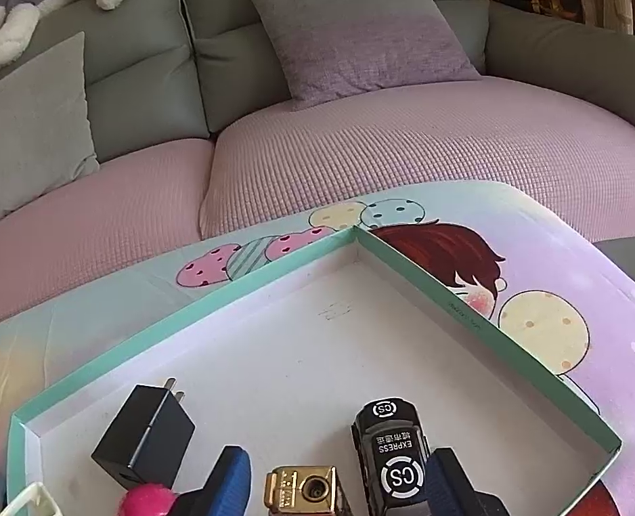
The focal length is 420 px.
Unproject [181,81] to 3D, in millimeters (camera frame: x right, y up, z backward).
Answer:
(-317, 431, -894)

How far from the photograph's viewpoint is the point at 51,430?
23.9cm

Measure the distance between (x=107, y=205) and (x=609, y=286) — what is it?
2.100ft

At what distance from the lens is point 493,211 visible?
0.349 m

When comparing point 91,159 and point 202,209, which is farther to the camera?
point 91,159

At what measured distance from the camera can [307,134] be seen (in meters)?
0.612

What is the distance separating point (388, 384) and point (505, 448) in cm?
7.4

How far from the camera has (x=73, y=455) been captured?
0.219 metres

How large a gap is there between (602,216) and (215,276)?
0.550m

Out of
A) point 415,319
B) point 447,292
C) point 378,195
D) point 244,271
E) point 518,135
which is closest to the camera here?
point 447,292

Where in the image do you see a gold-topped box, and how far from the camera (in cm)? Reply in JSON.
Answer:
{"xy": [313, 511], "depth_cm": 9.9}

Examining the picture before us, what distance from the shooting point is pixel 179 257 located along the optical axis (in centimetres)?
39.1

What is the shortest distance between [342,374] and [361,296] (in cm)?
6.7

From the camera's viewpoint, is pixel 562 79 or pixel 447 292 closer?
pixel 447 292

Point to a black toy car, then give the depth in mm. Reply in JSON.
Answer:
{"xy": [394, 471], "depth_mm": 151}

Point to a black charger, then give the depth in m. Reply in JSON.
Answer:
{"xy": [144, 438], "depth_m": 0.177}

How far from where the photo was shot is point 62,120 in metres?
0.747

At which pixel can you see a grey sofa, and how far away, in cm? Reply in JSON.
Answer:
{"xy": [231, 61], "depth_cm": 86.9}

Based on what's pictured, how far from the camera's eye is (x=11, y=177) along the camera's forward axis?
2.327 ft

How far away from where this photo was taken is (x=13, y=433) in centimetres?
21.0

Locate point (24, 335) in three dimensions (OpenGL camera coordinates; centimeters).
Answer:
(-30.5, -6.2, -34.9)
